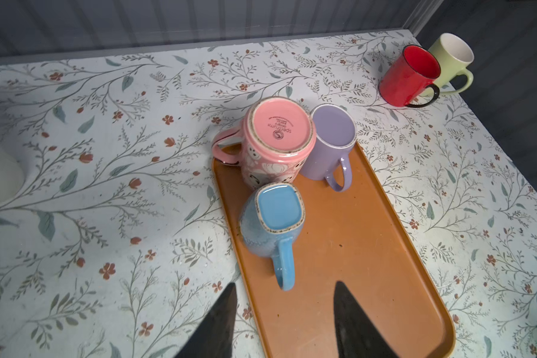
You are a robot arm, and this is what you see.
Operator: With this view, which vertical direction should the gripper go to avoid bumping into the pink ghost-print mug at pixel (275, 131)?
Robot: down
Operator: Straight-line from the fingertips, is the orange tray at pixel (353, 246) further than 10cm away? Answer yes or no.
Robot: yes
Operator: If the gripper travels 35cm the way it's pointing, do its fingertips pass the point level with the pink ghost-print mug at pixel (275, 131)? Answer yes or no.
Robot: yes
